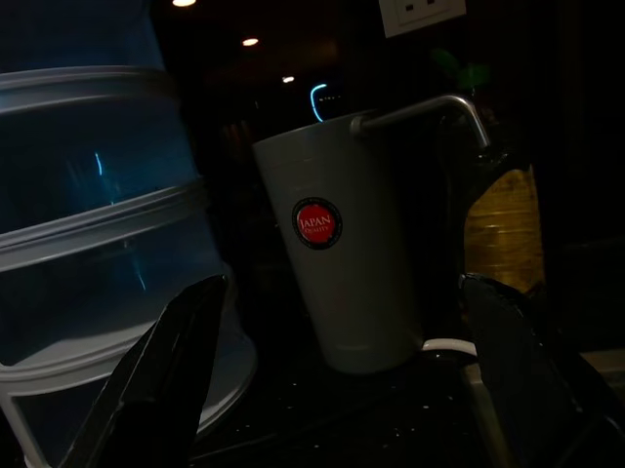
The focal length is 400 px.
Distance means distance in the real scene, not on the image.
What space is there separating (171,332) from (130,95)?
0.278 m

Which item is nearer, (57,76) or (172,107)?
(57,76)

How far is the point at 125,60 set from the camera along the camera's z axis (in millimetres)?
410

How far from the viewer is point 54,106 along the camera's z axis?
0.264 metres

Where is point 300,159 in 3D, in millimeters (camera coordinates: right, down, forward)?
(-9, -55, 325)

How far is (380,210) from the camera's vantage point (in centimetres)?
33.7

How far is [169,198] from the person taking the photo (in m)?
0.317

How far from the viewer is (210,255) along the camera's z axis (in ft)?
1.485

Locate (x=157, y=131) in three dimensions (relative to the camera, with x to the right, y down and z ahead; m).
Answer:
(-0.162, -0.100, 0.420)

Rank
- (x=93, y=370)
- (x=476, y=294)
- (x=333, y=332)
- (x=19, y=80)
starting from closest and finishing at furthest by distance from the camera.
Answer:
(x=476, y=294) < (x=19, y=80) < (x=93, y=370) < (x=333, y=332)

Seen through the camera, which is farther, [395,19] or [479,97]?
[395,19]

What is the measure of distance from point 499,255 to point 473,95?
0.495 ft

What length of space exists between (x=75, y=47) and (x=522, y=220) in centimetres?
44.8

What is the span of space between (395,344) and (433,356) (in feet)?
0.149

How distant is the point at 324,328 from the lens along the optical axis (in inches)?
14.81

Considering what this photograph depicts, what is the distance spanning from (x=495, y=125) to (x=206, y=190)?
10.29 inches

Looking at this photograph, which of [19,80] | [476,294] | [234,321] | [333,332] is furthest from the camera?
[234,321]

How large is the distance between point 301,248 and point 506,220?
0.191 m

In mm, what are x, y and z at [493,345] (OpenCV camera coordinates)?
(42, 27, 90)

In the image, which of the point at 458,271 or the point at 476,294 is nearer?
the point at 476,294

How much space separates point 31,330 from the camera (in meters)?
0.348

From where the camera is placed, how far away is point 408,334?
0.373 metres

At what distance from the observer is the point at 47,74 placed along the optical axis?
10.26 inches
